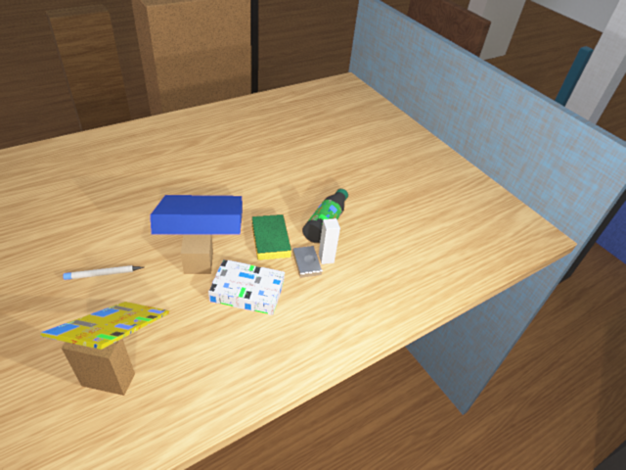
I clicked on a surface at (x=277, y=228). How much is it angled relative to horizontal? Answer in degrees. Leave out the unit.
0
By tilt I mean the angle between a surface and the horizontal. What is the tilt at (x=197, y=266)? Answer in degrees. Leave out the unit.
90
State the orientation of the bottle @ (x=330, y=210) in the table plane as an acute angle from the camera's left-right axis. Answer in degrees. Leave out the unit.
63
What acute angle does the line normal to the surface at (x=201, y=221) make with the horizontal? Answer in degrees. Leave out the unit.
27
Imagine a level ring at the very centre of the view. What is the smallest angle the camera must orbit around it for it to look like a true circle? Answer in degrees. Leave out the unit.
45
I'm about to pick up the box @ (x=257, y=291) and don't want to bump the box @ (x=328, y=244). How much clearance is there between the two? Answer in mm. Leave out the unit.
91
